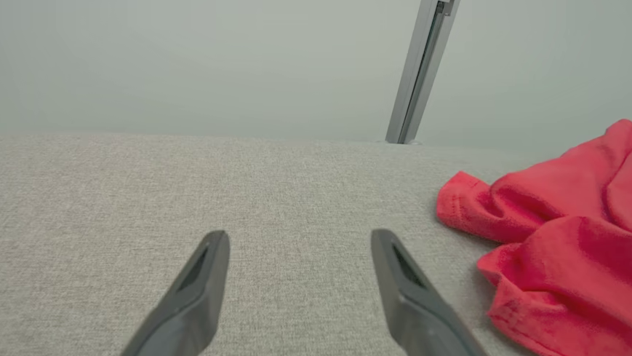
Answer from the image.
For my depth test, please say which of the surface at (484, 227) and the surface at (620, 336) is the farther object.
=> the surface at (484, 227)
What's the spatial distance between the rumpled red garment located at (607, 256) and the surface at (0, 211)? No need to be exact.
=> approximately 36 centimeters
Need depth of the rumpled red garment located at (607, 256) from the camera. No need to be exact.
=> approximately 19 centimeters
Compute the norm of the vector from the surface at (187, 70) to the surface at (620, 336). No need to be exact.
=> approximately 61 centimeters
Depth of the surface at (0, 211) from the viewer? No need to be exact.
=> approximately 22 centimeters
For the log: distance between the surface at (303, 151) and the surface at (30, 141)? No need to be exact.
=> approximately 25 centimeters
